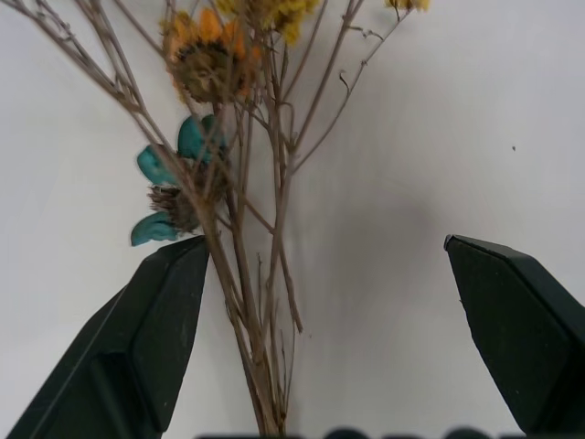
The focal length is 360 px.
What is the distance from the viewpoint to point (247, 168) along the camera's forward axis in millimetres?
151

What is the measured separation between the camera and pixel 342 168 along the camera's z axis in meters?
0.158

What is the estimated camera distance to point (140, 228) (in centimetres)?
14.0

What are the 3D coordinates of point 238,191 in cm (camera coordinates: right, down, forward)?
(-2.2, -1.2, 14.5)

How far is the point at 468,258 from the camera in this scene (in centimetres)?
9.3

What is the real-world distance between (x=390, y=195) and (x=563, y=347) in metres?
0.103

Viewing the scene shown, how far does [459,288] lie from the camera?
0.099m

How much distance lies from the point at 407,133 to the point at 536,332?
0.114m

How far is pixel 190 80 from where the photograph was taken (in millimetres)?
129

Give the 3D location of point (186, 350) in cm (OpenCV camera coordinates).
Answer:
(-2.5, 3.0, 8.2)

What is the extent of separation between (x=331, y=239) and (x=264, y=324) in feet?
0.146

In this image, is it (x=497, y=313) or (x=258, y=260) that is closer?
(x=497, y=313)

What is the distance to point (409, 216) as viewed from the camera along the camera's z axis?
0.515 ft

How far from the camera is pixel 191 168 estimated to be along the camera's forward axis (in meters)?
0.129

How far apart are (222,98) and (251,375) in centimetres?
10.5

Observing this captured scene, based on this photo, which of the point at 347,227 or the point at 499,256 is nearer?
the point at 499,256

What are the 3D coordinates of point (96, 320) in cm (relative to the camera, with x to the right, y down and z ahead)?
(-3.6, 1.8, 6.4)

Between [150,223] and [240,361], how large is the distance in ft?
0.212

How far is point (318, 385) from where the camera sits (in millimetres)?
143

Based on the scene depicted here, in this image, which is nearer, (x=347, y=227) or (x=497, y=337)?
(x=497, y=337)
